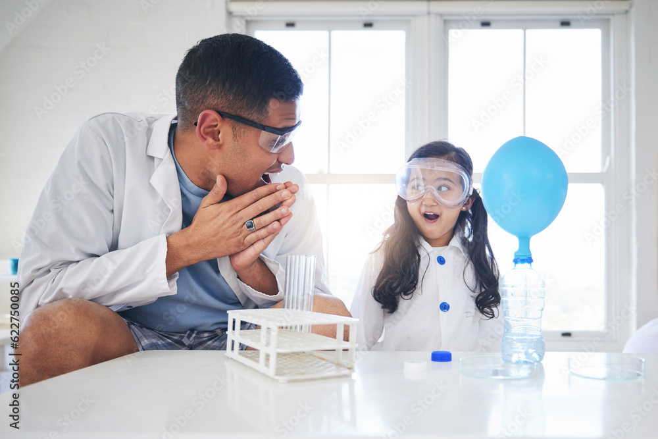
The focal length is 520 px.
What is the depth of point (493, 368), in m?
0.836
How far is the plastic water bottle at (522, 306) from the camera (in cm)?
94.9
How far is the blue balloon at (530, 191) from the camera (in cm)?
87.7
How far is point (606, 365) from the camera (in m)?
0.865
